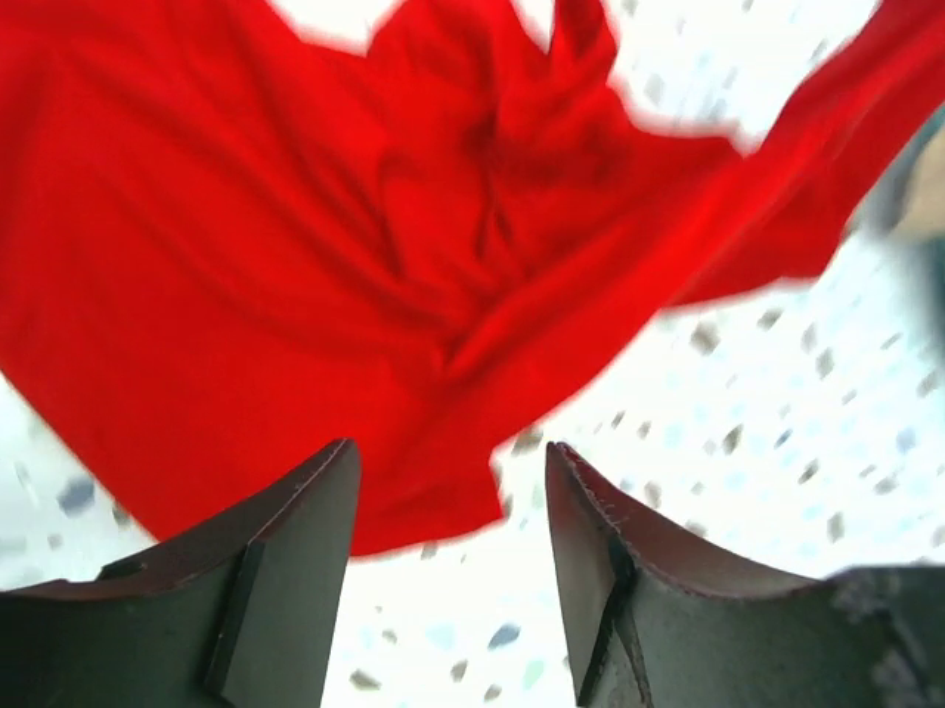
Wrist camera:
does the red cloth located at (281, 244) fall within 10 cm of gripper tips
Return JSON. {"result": false}
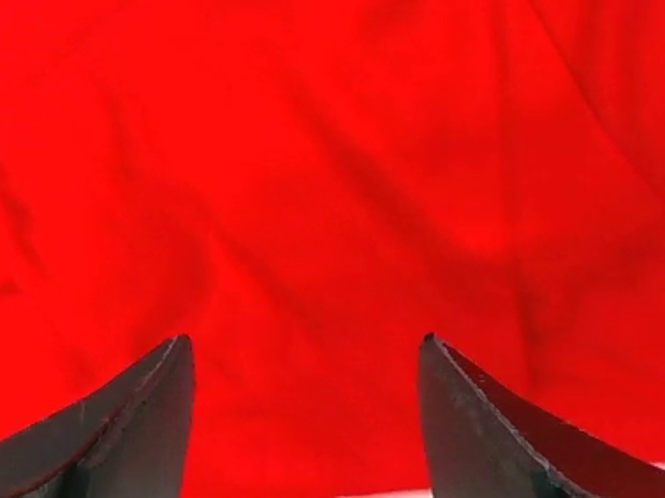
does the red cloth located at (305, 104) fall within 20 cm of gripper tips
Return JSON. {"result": true}
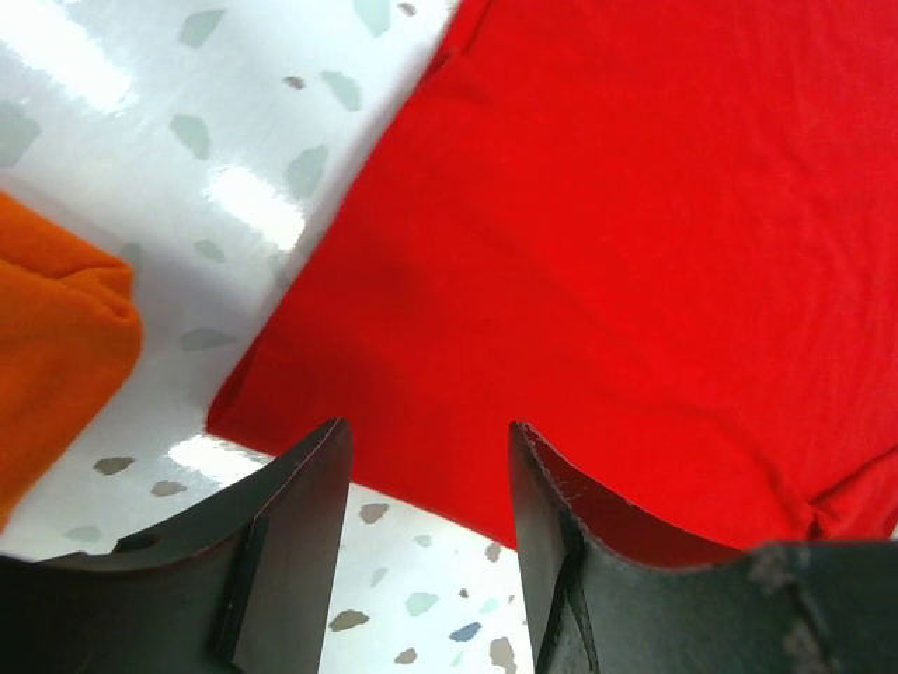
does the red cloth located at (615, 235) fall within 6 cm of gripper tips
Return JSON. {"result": false}
